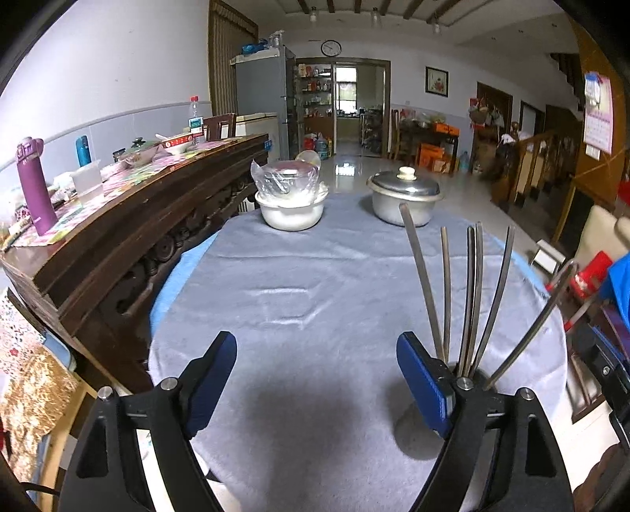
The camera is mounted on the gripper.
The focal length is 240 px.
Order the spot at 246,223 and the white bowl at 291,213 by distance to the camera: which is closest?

the white bowl at 291,213

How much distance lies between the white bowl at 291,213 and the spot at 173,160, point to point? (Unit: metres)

0.364 m

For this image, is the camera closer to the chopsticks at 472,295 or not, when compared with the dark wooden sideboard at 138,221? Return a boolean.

true

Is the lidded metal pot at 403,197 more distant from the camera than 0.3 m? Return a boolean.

true

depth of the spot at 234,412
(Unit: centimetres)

24.3 cm

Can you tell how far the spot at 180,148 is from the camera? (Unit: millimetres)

632 mm

